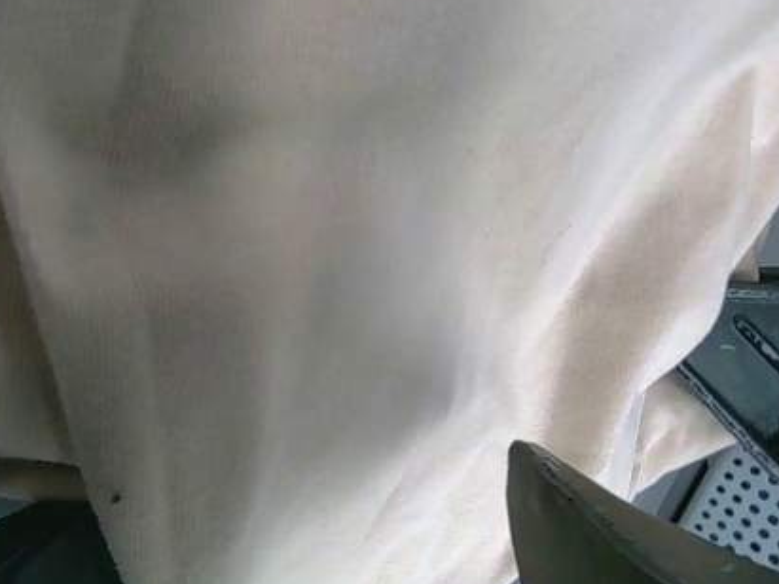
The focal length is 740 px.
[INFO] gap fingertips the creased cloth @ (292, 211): 6.0 centimetres.
